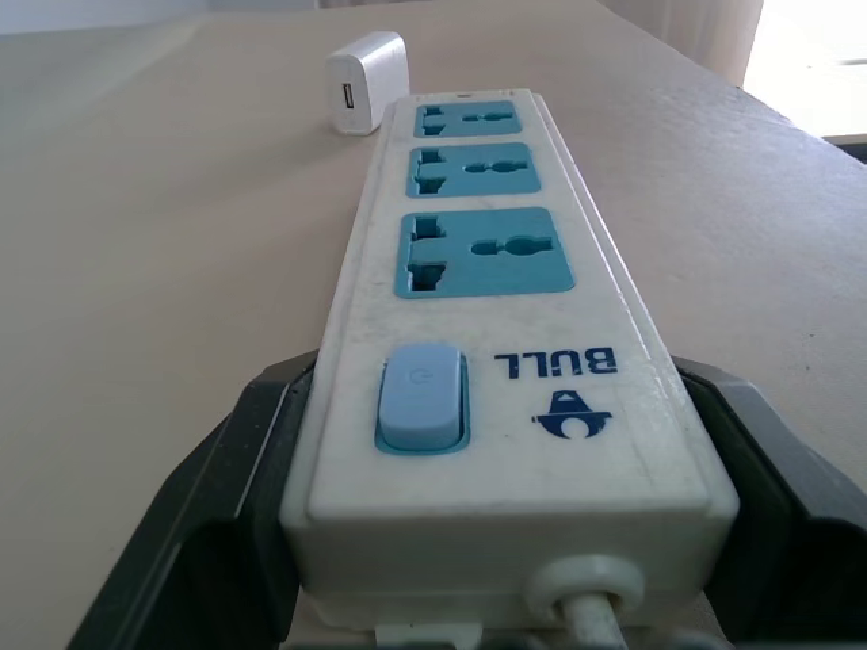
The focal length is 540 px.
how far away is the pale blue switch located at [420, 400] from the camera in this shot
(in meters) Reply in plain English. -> Relative to the camera, the pale blue switch located at [420, 400] sits at a depth of 0.069m.
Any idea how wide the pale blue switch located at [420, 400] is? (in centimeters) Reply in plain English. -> Width-wise, the pale blue switch located at [420, 400] comes in at 1.0cm.
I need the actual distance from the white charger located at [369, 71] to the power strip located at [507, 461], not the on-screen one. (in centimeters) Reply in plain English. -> Measured point to point, the white charger located at [369, 71] and the power strip located at [507, 461] are 22.9cm apart.
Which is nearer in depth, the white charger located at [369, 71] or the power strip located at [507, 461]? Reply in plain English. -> Between the white charger located at [369, 71] and the power strip located at [507, 461], the one that comes first in depth is the power strip.
